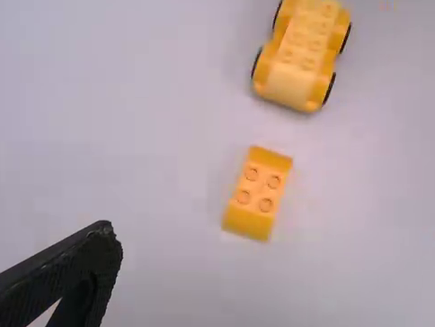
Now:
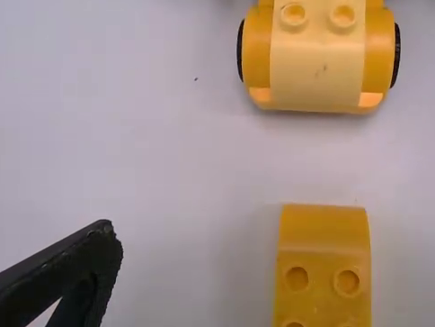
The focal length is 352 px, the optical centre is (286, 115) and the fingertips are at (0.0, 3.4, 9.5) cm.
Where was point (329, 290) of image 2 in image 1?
[265, 183]
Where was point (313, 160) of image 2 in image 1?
[275, 129]
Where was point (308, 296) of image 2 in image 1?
[255, 183]
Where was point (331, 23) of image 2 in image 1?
[302, 64]
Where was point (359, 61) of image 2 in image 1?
[310, 85]
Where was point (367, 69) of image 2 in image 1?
[313, 90]
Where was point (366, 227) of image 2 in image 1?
[290, 165]
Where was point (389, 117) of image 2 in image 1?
[320, 119]
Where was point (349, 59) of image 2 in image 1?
[305, 83]
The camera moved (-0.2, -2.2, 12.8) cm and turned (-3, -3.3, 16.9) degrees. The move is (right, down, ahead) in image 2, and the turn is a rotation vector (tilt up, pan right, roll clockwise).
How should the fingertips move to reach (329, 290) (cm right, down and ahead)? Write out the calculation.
Match in image 1: (265, 183)
Lens distortion: small
Without the rotation = (265, 183) rotated by (3, 3.3, -16.9) degrees = (303, 164)
Disparity in y = 164 - 290 = -126 px
Pixels from centre = 164 - 115 = 49 px
Depth = (focal length * move down - pixels from centre * move ahead) / disparity = (352 * (-2.2) - 49 * 12.8) / (-126) = (-774.4 - 627.2) / (-126) = -1401.6 / (-126) = 11.1 cm
Right of the camera = (x - centre x) * depth / focal length = (329 - 286) * 11.1 / 352 = 1.4 cm
Down from the camera = (y - centre y) * depth / focal length = (290 - 115) * 11.1 / 352 = 5.5 cm
Offset = (right, down, depth) - fingertips = (1.4, 5.5, 11.1) - (0.0, 3.4, 9.5) = (1.4, 2.1, 1.6) cm
Between the fingers? no
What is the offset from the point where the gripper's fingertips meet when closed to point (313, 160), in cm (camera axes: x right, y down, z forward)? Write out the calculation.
Match in image 1: (275, 129)
Lens distortion: small
Without the rotation = (275, 129) rotated by (3, 3.3, -16.9) degrees = (297, 110)
Disparity in y = 110 - 160 = -50 px
Pixels from centre = 110 - 115 = -5 px
Depth = (focal length * move down - pixels from centre * move ahead) / disparity = (352 * (-2.2) - (-5) * 12.8) / (-50) = (-774.4 - (-64)) / (-50) = -710.4 / (-50) = 14.2 cm
Right of the camera = (x - centre x) * depth / focal length = (313 - 286) * 14.2 / 352 = 1.1 cm
Down from the camera = (y - centre y) * depth / focal length = (160 - 115) * 14.2 / 352 = 1.8 cm
Offset = (right, down, depth) - fingertips = (1.1, 1.8, 14.2) - (0.0, 3.4, 9.5) = (1.1, -1.6, 4.7) cm
Between the fingers? no
